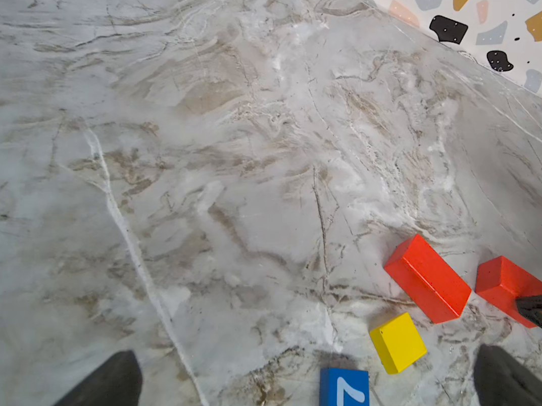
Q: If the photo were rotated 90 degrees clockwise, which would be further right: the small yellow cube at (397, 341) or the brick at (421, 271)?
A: The brick.
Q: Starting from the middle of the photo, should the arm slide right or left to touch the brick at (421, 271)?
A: Right.
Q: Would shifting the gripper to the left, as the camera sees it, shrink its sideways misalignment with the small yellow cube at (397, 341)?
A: No.
